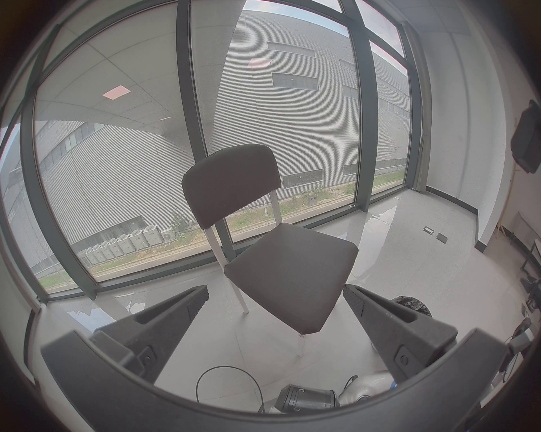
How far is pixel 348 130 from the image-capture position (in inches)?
45.21

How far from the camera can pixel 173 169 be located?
0.764 metres

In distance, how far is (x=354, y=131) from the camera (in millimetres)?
1177

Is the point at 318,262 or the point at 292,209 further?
the point at 292,209

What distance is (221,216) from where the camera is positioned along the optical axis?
1.441 ft

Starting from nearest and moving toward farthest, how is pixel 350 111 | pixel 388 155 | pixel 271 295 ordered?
pixel 271 295, pixel 350 111, pixel 388 155

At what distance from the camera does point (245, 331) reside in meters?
0.625

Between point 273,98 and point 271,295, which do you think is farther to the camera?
point 273,98

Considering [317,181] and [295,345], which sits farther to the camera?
[317,181]

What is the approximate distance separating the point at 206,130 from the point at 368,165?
4.817 feet

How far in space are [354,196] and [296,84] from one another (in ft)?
4.224

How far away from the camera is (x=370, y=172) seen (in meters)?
1.261

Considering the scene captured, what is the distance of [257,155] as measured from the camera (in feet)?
1.662

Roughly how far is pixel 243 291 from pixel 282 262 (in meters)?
0.156

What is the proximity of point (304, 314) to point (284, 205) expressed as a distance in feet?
3.199

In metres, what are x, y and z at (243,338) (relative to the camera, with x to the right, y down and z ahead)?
(-0.139, 0.610, 0.592)

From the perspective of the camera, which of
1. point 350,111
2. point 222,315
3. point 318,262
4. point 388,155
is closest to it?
point 318,262

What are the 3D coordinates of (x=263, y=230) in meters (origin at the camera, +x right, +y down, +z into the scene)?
(-0.068, 0.113, 1.229)

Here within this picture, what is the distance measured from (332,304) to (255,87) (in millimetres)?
1176

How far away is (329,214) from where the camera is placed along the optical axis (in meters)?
1.406

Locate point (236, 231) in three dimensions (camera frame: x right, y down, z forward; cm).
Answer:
(-27.7, 11.9, 114.9)

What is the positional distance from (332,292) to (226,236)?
752 millimetres

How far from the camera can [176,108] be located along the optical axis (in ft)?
1.938
